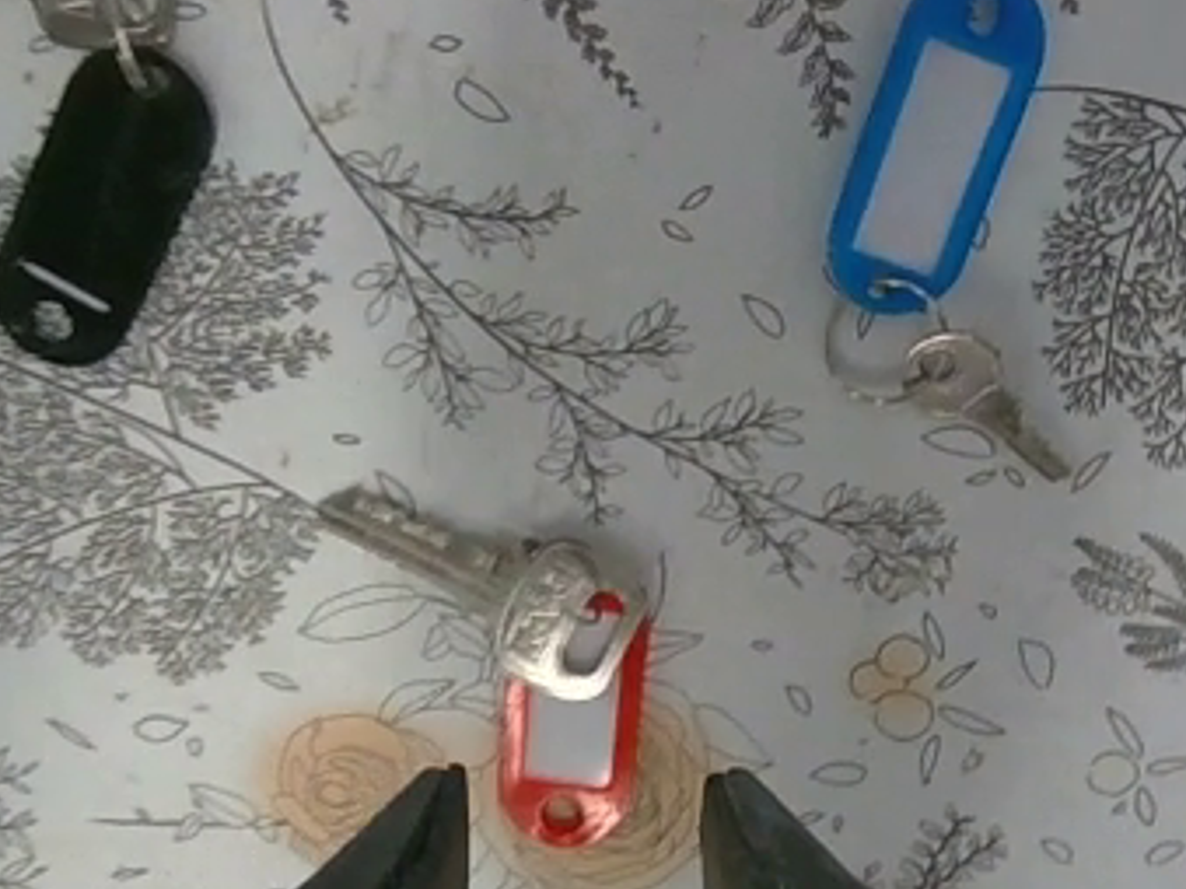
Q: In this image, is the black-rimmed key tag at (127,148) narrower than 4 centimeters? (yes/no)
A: yes
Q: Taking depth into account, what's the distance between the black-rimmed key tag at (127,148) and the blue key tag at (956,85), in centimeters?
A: About 11.9 centimeters, straight-line.
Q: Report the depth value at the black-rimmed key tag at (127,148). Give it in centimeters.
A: It's roughly 19.6 centimeters from the lens.
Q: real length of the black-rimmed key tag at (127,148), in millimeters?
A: 48 millimeters, roughly.
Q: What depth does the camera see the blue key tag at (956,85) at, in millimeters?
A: It's roughly 193 millimeters from the lens.
